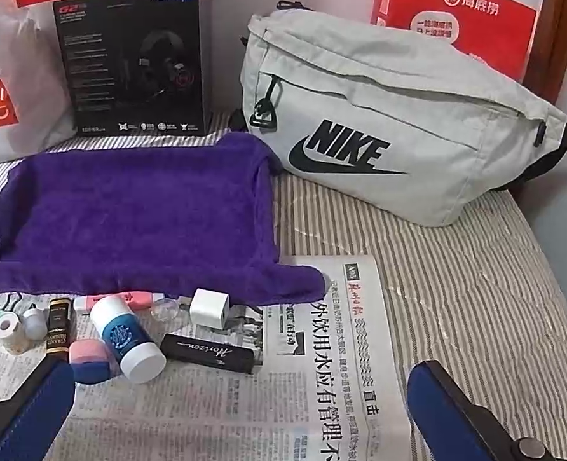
<question>Tell me how far into the scene the point at (41, 278) sits, measured from the camera.</question>
<answer>It's roughly 32.6 centimetres from the lens.</answer>
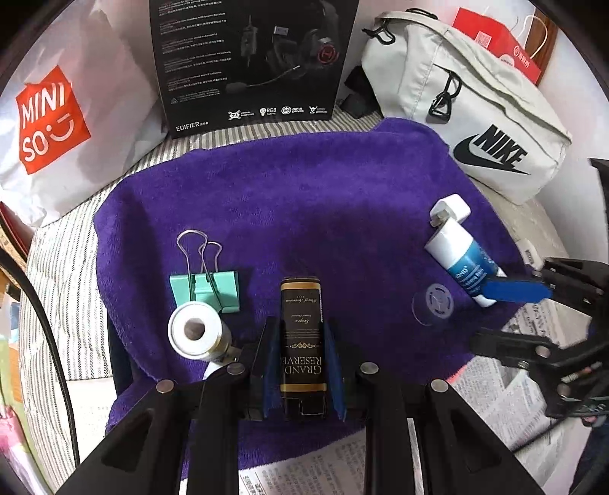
<question>Tell me how far into the scene the point at (108, 255) sits, measured from the camera.</question>
<answer>It's roughly 11.4 centimetres from the lens.</answer>
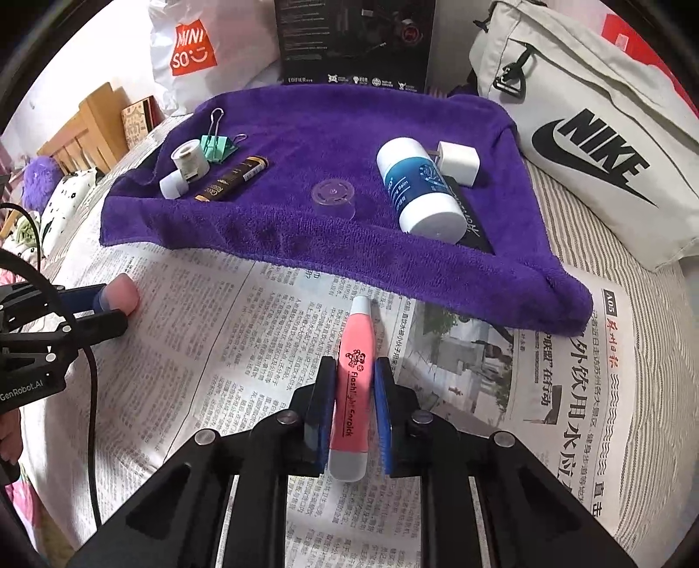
<question>Tell me how far into the scene the point at (413, 410) sits, measured from the camera.</question>
<answer>It's roughly 8.5 centimetres from the lens.</answer>
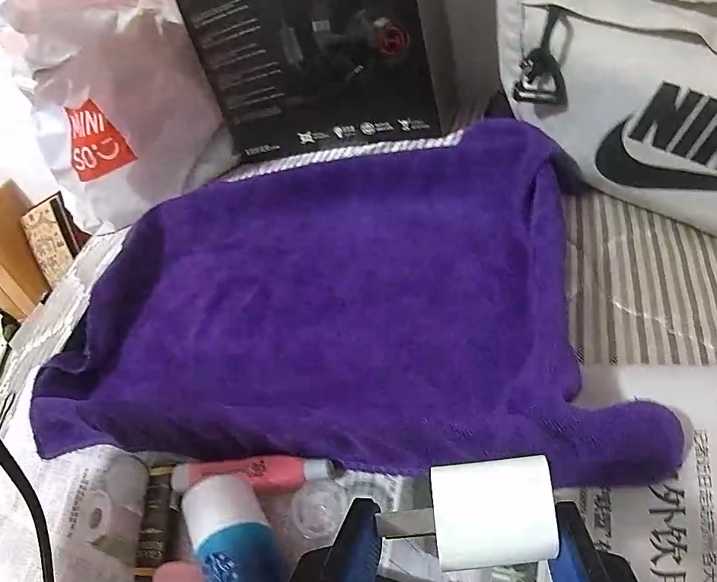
<question>Tell me how far into the scene the point at (168, 581) sits, measured from the camera.</question>
<answer>It's roughly 16.7 centimetres from the lens.</answer>
